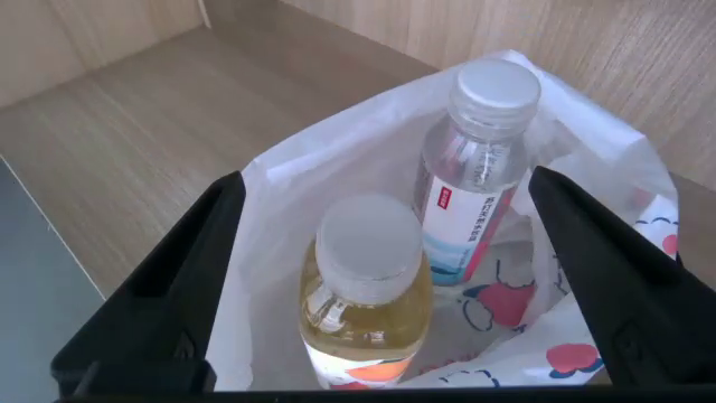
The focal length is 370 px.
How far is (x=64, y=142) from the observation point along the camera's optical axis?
45.2cm

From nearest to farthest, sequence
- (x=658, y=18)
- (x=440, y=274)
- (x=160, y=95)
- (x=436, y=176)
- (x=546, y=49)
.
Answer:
(x=436, y=176)
(x=440, y=274)
(x=658, y=18)
(x=546, y=49)
(x=160, y=95)

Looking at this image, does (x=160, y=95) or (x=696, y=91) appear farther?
(x=160, y=95)

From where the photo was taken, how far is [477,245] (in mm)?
229

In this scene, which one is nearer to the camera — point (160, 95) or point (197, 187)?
point (197, 187)

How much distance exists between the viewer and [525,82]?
0.561ft

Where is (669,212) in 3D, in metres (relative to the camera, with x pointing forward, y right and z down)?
(0.217, 0.190, 0.006)

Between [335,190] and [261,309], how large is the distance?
0.109 m

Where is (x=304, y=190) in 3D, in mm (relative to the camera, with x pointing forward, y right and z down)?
(259, -36, -8)

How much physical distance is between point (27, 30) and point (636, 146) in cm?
64.7

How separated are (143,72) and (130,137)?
0.159 meters

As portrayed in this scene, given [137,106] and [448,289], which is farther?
[137,106]

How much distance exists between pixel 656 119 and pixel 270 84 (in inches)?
18.65

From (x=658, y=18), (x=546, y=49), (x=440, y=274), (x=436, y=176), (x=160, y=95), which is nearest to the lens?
(x=436, y=176)

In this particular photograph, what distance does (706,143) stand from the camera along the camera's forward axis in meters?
0.353

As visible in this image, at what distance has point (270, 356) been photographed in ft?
0.865

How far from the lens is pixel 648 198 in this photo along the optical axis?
9.03 inches

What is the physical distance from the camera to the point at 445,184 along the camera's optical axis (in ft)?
0.656

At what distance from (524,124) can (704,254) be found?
32.0cm

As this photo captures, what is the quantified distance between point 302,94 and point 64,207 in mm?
314

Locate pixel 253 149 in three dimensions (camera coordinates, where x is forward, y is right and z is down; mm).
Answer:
(437, -124, -63)

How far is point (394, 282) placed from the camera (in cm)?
13.2

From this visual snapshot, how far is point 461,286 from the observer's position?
287 millimetres
